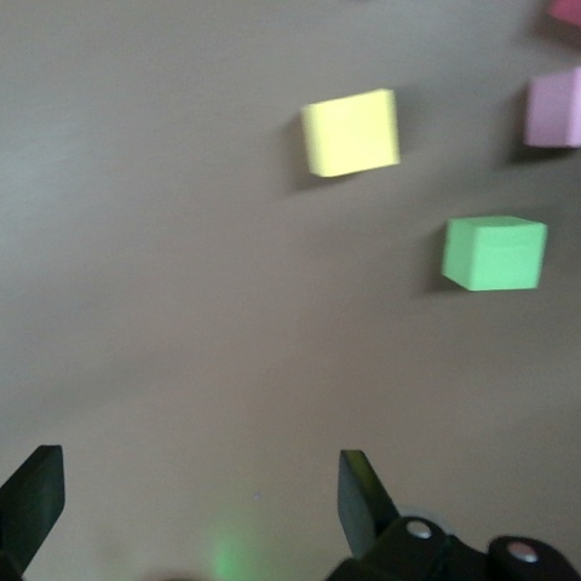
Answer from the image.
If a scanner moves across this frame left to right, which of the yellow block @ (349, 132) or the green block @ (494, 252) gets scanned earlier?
the yellow block
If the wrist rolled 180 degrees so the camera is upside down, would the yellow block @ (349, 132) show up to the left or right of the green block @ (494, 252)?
right
